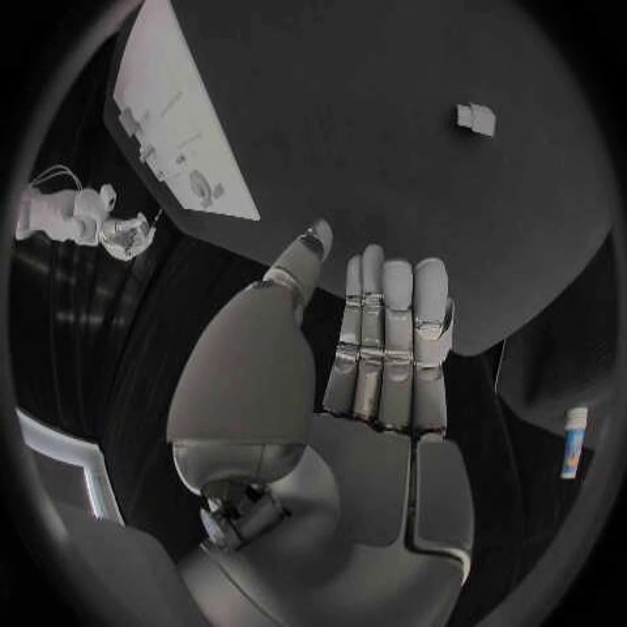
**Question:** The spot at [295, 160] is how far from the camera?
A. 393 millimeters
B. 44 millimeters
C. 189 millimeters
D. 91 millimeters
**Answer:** C

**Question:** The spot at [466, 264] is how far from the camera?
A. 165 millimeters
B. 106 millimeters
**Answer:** A

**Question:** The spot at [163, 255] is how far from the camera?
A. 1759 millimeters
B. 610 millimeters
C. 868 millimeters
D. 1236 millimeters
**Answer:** D

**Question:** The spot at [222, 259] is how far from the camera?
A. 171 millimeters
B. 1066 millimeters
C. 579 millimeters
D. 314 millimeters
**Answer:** B

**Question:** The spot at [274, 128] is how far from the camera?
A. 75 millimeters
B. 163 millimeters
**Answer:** B

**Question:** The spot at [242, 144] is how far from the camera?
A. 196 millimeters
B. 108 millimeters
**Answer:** A

